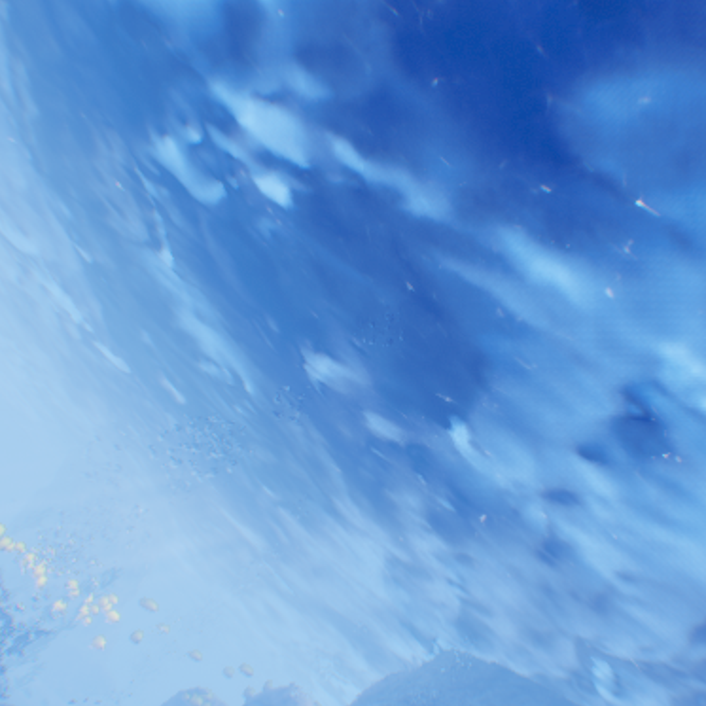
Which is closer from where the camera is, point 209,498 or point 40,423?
point 209,498

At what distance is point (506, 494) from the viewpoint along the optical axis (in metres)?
12.7

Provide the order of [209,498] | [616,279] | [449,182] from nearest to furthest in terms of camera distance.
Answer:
[616,279] < [449,182] < [209,498]

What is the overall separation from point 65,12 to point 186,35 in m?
4.17

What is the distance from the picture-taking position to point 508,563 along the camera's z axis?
567 inches

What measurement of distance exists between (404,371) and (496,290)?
367cm

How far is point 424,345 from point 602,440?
378 cm

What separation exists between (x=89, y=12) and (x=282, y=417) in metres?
10.8

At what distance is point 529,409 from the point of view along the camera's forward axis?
34.9 ft

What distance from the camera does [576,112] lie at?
7154 mm

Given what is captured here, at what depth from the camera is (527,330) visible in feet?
31.5

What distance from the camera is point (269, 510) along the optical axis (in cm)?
2626

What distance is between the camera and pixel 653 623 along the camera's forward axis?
38.0 ft

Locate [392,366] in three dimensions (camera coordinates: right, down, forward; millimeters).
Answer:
(899, 336, 12958)

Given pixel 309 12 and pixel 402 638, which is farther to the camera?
pixel 402 638

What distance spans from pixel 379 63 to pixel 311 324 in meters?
6.60

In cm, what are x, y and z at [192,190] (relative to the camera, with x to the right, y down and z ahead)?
(-356, -360, 1461)

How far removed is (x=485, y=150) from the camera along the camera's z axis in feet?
27.4

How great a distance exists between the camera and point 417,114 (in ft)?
29.0

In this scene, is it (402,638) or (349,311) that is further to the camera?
(402,638)

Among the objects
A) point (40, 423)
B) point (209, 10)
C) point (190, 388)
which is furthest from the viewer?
point (40, 423)

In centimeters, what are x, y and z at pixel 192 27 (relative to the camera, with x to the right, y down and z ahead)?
(-268, -550, 1131)

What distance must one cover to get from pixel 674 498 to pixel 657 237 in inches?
181
